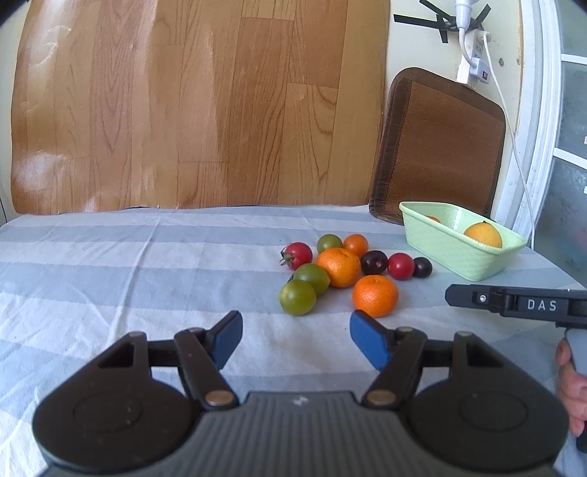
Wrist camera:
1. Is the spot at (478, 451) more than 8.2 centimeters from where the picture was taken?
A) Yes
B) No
B
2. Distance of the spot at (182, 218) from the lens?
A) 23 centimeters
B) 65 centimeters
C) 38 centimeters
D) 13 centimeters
C
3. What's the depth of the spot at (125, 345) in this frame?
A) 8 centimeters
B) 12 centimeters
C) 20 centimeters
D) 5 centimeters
A
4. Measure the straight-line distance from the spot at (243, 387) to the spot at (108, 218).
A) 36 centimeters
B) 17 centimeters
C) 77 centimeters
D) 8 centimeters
A
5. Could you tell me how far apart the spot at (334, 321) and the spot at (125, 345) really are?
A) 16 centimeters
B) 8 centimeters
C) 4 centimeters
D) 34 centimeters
A
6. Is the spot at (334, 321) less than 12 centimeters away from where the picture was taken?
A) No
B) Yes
A
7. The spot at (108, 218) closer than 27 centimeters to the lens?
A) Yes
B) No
B
